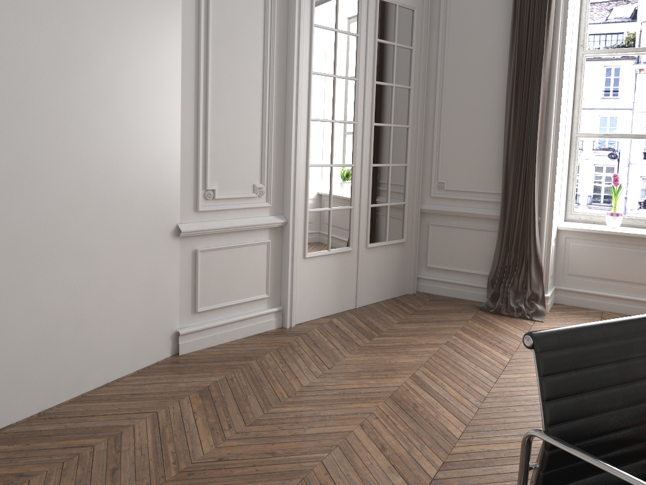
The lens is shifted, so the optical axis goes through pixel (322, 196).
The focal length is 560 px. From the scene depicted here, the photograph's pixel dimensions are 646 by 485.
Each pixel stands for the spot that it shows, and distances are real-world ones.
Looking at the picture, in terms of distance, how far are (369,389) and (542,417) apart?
6.36ft

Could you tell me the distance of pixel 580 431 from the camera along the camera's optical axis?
4.07 ft

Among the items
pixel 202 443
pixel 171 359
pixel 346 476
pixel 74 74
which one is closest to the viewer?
pixel 346 476

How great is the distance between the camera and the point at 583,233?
4791 millimetres

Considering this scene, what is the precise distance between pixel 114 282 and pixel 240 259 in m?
0.94

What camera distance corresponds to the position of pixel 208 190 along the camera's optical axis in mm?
3535

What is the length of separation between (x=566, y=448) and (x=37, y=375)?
96.1 inches

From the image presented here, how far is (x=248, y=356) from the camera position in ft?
11.4

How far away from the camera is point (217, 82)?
3.52m

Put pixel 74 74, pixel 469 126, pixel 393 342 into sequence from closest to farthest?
pixel 74 74 < pixel 393 342 < pixel 469 126

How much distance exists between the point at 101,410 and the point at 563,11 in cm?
426

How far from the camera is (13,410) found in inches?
101

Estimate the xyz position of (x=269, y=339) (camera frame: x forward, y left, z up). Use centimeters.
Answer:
(379, 37, -97)

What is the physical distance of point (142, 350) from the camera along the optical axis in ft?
10.6

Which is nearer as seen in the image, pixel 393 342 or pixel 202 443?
pixel 202 443

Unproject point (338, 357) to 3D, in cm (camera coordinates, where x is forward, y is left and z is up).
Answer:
(351, -10, -101)

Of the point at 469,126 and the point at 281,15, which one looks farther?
the point at 469,126

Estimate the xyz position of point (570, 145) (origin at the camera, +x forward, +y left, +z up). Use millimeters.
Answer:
(5091, -2261, 471)

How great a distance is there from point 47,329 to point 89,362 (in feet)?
1.11

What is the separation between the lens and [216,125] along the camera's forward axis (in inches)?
139

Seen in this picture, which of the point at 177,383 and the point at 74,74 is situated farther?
the point at 177,383

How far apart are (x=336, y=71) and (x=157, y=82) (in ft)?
4.79

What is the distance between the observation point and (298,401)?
290 centimetres
